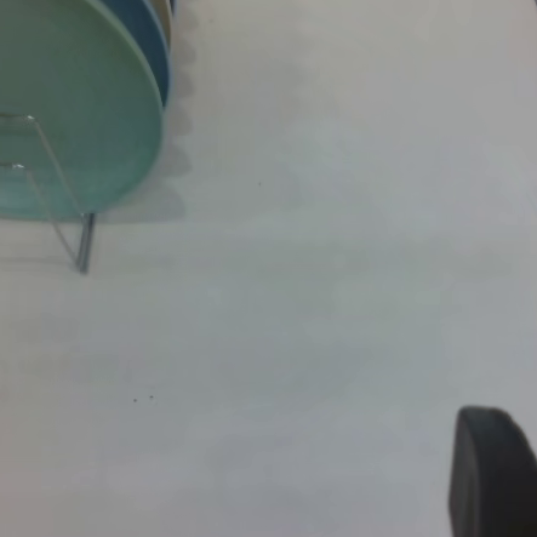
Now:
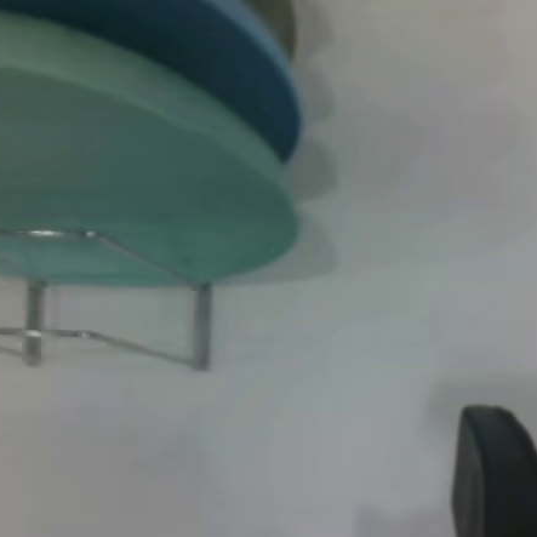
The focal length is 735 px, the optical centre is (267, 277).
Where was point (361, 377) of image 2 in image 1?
[196, 279]
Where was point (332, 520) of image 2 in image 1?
[170, 366]
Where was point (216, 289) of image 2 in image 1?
[97, 225]
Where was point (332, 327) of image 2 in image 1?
[178, 250]
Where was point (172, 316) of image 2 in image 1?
[62, 240]
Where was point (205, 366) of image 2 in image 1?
[84, 271]
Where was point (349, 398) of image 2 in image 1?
[187, 291]
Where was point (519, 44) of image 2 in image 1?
[305, 102]
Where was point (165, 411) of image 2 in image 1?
[51, 299]
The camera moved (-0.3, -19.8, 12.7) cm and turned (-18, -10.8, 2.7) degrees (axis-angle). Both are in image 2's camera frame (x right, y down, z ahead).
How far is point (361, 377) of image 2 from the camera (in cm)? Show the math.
Match in image 1: (196, 279)
Lens distortion: small
Without the rotation = (196, 279) rotated by (18, 10.8, -2.7) degrees = (330, 40)
Shift in y = 40 − 377 = -337 px
Pixels from centre = 40 − 277 = -237 px
Depth = (focal length × move down − pixels from centre × move ahead) ÷ shift = (735 × (-19.8) − (-237) × 12.7) ÷ (-337) = (-14553 − (-3009.9)) ÷ (-337) = -11543.1 ÷ (-337) = 34.3 cm
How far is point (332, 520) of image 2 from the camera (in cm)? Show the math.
Match in image 1: (170, 366)
Lens distortion: small
Without the rotation = (170, 366) rotated by (18, 10.8, -2.7) degrees = (309, 134)
Shift in y = 134 − 520 = -386 px
Pixels from centre = 134 − 277 = -143 px
Depth = (focal length × move down − pixels from centre × move ahead) ÷ shift = (735 × (-19.8) − (-143) × 12.7) ÷ (-386) = (-14553 − (-1816.1)) ÷ (-386) = -12736.9 ÷ (-386) = 33.0 cm
